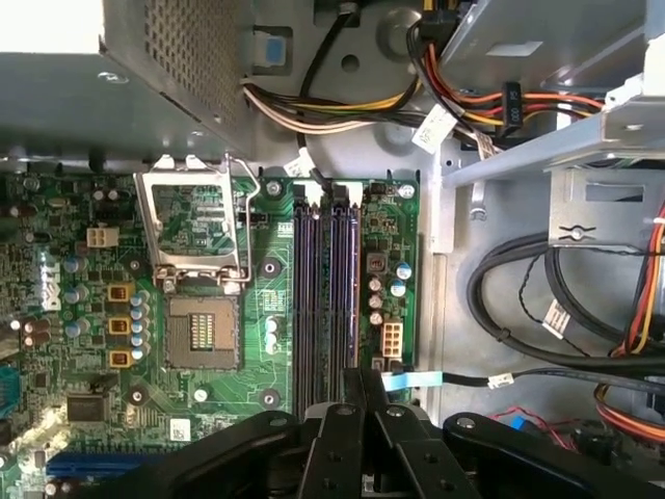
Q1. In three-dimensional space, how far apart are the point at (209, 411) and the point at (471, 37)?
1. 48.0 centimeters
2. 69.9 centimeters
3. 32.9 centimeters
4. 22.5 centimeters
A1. 4

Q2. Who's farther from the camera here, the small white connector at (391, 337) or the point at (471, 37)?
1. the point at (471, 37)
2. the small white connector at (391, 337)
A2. 2

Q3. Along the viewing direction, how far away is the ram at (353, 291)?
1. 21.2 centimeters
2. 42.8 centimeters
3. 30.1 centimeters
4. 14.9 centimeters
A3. 1

